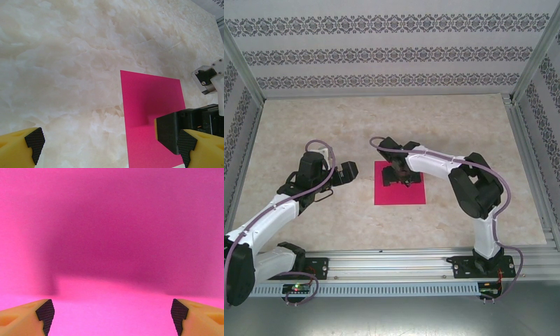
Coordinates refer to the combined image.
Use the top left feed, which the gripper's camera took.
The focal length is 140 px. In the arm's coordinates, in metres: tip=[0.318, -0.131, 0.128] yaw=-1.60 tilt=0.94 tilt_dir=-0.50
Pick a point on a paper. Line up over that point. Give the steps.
Paper: pixel (146, 101)
Spot straight below the gripper: (65, 134)
Error right in the image ≈ 0.154 m
Error up in the image ≈ 0.065 m
Image right, in the arm's axes = (cos(yaw), sin(yaw)) = (cos(-1.60), sin(-1.60)) = (-0.029, -1.000)
Image up, in the arm's axes = (-sin(yaw), cos(yaw)) = (1.000, -0.029)
Move = error right × image right + error up × image up = 0.154 × (-0.029, -1.000) + 0.065 × (1.000, -0.029) = (0.061, -0.156) m
Goal = tip + move = (0.318, -0.131) + (0.061, -0.156) = (0.379, -0.287) m
Distance to move = √(0.061² + (-0.156)²) = 0.168 m
Lined up to begin with (within 0.02 m)? 0.168 ≥ 0.02, so no
